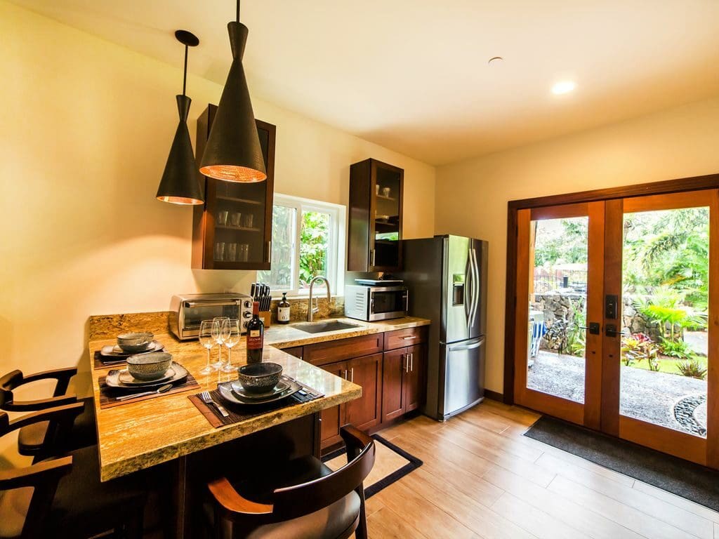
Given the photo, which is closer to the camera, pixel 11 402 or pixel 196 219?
pixel 11 402

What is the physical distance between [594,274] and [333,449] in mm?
2715

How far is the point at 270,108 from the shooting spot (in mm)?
2746

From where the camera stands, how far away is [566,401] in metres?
3.07

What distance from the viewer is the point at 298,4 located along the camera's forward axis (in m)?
1.69

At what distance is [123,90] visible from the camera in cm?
208

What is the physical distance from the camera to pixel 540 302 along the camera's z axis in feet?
10.8

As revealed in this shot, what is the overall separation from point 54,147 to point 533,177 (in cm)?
386

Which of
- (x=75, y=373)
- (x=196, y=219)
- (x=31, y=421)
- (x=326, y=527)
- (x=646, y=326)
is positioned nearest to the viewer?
(x=326, y=527)

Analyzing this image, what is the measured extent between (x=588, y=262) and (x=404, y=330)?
5.86ft

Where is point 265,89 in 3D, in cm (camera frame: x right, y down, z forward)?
(-73, -140, 252)

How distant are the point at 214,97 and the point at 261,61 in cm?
53

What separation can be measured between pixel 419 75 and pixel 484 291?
7.32 ft

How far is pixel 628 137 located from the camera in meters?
2.79

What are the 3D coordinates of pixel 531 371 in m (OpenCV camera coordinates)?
(1.76, 1.04, 3.31)

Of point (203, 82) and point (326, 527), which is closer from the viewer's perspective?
point (326, 527)

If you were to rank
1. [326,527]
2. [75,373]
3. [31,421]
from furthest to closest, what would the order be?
1. [75,373]
2. [31,421]
3. [326,527]

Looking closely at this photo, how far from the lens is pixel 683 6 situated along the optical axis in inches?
63.3

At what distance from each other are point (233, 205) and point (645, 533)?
3161mm

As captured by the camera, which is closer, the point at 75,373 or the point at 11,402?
the point at 11,402

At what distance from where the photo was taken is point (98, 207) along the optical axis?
201 cm

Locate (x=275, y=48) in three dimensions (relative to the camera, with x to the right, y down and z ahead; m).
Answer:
(-0.53, -1.39, 2.03)

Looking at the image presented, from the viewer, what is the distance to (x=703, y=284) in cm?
243
